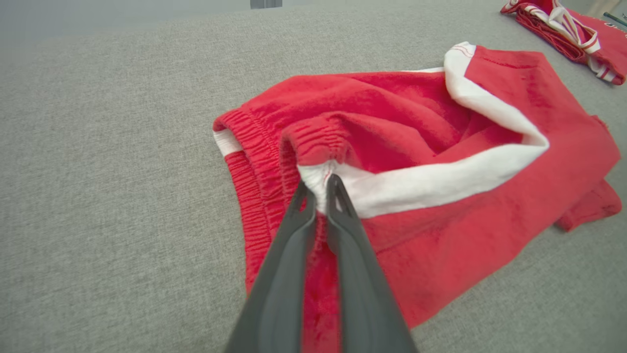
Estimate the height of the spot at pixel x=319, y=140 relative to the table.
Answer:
6.1 cm
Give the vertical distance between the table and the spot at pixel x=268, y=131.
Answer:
3.0 cm
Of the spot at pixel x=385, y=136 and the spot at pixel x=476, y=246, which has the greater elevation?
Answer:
The spot at pixel x=385, y=136
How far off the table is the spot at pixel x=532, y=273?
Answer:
0.0 cm
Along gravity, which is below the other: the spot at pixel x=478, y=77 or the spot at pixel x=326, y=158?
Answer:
The spot at pixel x=478, y=77
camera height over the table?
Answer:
14.1 cm
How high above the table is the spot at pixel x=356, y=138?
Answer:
5.2 cm
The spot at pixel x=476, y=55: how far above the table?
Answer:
2.5 cm
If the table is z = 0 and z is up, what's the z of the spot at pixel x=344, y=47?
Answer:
0.0 cm
